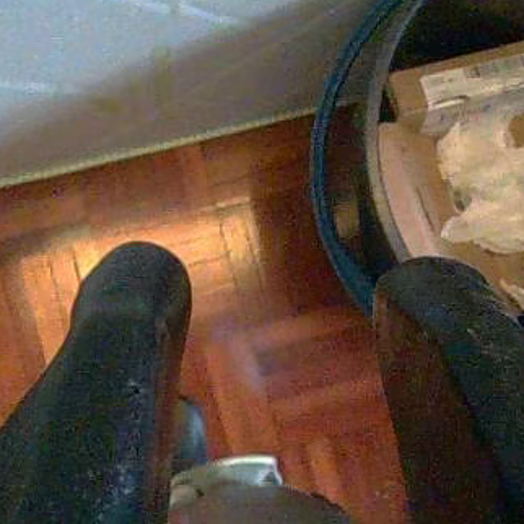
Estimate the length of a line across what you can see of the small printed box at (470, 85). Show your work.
Real span ≈ 4.5 cm
Opposite edges: (463, 55), (477, 112)
Span in pixels = √((477 - 463)² + (112 - 55)²) = 59 px
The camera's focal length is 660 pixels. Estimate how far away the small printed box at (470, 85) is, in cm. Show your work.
Distance = focal length × real span / span in pixels = 660 × 4.5 / 59 = 50.3 cm
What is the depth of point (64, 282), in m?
0.619
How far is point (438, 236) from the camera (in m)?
0.482
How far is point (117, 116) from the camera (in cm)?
51.4
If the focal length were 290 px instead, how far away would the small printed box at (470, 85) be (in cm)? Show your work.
Distance = focal length × real span / span in pixels = 290 × 4.5 / 59 = 22.1 cm
